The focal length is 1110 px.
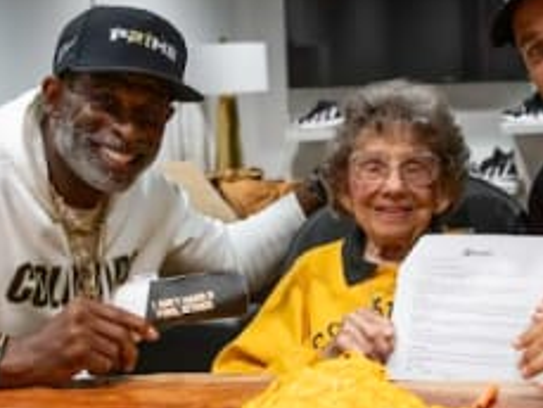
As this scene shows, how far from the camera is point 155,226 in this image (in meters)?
2.18

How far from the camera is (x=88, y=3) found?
18.7 ft

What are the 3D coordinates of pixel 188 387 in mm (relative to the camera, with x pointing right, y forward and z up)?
(-115, 1590, -258)

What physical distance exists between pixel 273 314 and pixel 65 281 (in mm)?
393

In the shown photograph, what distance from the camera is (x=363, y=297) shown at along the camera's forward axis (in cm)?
203

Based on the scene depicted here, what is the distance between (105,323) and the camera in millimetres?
1616

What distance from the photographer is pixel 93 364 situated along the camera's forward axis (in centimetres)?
162

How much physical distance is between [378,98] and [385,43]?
5.04 m

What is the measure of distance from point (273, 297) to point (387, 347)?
0.54 metres

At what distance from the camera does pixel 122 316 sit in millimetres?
1617

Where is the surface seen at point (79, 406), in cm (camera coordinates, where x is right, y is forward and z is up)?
(-25, 151, -27)

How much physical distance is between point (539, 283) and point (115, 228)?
0.87 m

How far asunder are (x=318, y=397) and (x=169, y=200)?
1.15 meters

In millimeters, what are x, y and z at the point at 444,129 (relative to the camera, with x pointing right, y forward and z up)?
(328, 2079, 141)

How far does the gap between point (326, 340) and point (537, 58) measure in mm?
617

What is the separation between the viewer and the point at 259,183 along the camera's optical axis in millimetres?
5401

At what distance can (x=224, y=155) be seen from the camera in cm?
674

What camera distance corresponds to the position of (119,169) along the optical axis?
1.93 metres
